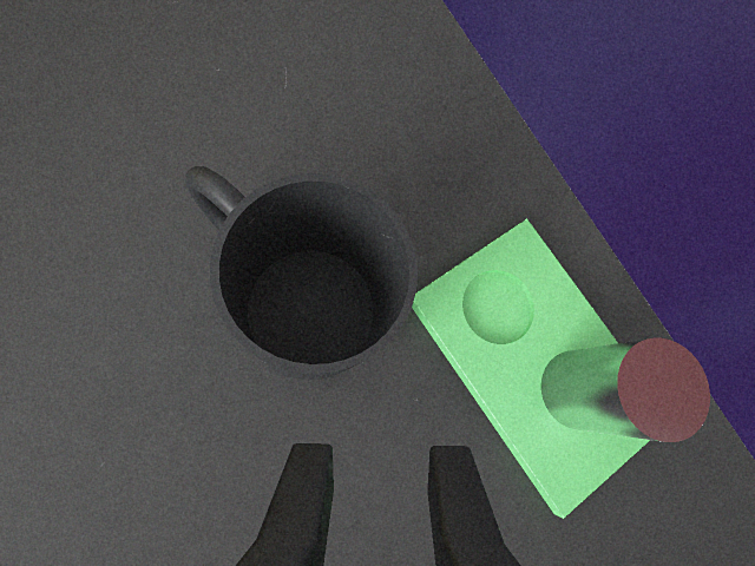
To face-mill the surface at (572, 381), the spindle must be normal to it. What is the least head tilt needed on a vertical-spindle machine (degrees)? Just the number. 90
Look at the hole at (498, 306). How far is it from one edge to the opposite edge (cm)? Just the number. 4.1
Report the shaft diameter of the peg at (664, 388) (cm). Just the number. 4.2
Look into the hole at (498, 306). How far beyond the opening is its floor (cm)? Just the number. 0.5
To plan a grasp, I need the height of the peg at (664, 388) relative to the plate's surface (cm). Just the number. 6.4
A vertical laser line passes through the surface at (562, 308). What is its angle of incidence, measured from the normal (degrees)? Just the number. 0
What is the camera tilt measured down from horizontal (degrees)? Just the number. 75
